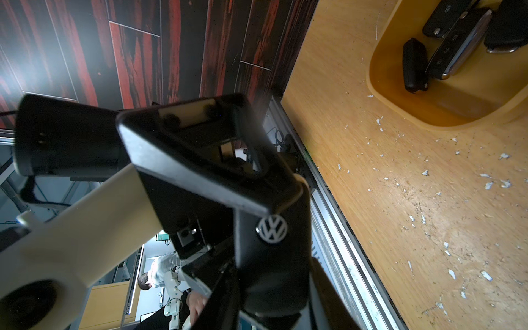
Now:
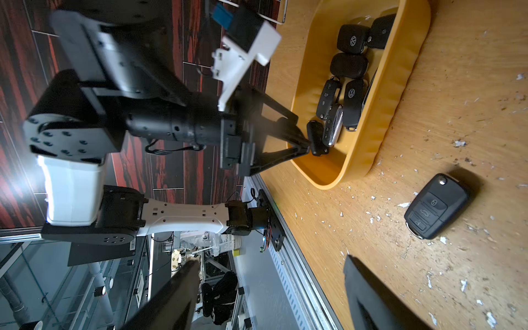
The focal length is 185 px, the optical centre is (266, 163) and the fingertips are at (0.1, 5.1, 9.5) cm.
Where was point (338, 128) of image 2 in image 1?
[465, 50]
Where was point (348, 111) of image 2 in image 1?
[506, 19]
